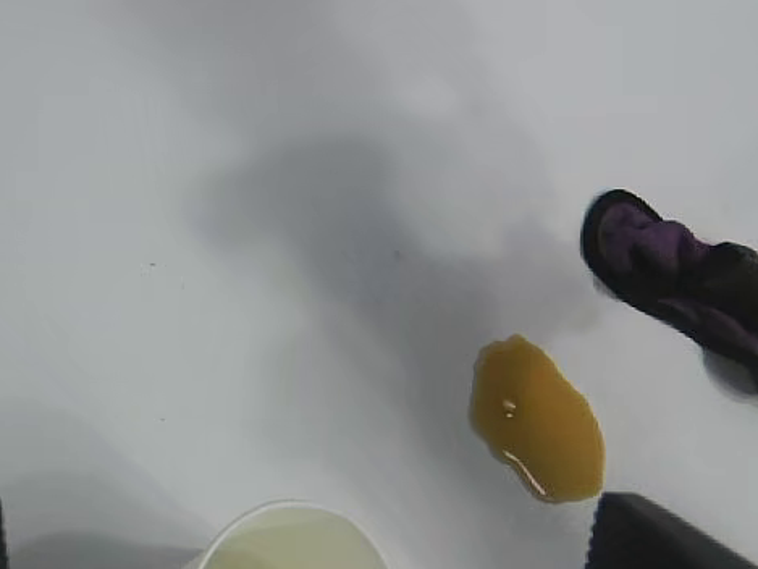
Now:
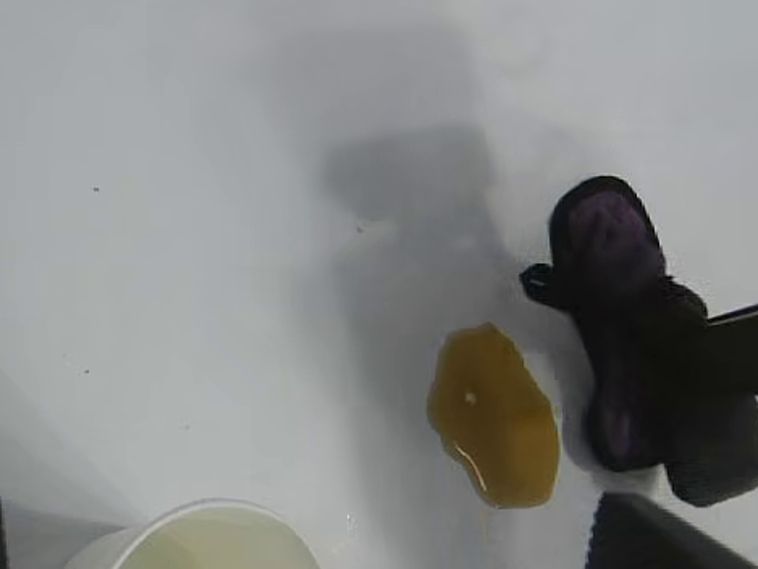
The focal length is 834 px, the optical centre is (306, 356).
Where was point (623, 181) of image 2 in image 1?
[631, 194]
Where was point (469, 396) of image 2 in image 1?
[508, 403]
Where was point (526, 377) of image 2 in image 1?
[559, 380]
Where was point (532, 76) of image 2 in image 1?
[524, 112]
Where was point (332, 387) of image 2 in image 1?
[378, 409]
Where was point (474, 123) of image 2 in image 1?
[476, 161]
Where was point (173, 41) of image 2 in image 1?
[200, 133]
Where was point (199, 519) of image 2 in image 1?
[271, 527]
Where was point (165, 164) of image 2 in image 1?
[206, 236]
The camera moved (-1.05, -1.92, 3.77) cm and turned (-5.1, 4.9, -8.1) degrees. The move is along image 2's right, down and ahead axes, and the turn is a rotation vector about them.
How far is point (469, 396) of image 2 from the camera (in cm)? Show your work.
In image 1: (508, 403)
Lens distortion: small
Without the rotation = (508, 403) rotated by (5.1, -4.9, 8.1) degrees = (430, 351)
Parallax in y = 351 - 396 = -45 px
Pixels from centre = 351 - 356 = -5 px
Depth = (focal length × move down - pixels from centre × move ahead) / parallax = (834 × (-1.92) - (-5) × 3.77) / (-45) = (-1601.28 - (-18.85)) / (-45) = -1582.43 / (-45) = 35.2 cm
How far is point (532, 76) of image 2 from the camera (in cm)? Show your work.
In image 1: (524, 112)
Lens distortion: small
Without the rotation = (524, 112) rotated by (5.1, -4.9, 8.1) degrees = (492, 64)
Parallax in x = 492 - 532 = -40 px
Pixels from centre = 492 - 306 = 186 px
Depth = (focal length × move right - pixels from centre × move ahead) / parallax = (834 × (-1.05) - 186 × 3.77) / (-40) = (-875.7 - 701.22) / (-40) = -1576.92 / (-40) = 39.4 cm
